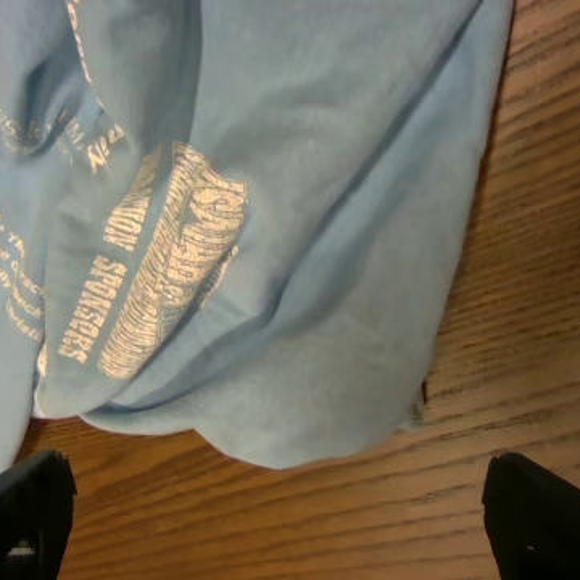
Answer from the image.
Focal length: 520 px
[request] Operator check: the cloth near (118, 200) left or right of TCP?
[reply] I'd say left.
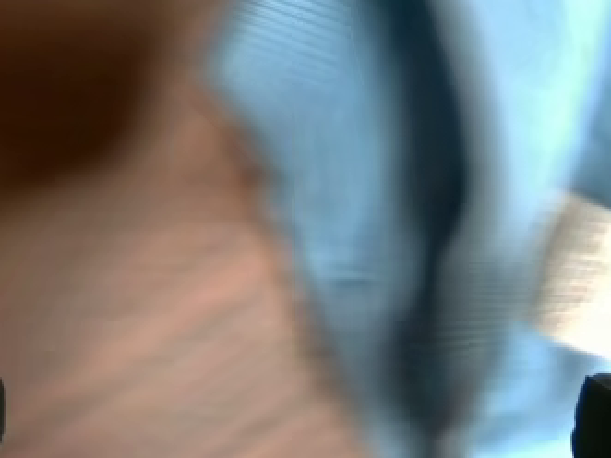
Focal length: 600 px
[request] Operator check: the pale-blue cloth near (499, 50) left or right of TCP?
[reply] I'd say right.
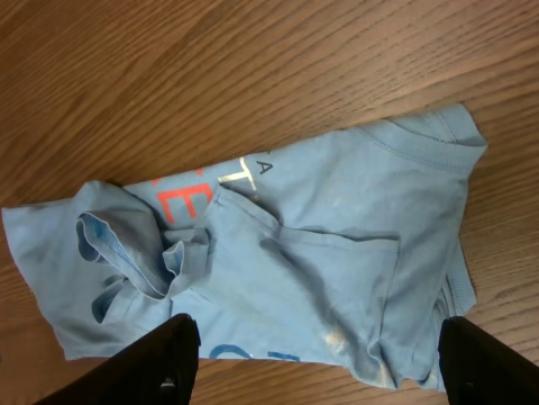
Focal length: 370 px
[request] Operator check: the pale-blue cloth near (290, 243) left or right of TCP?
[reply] I'd say left.
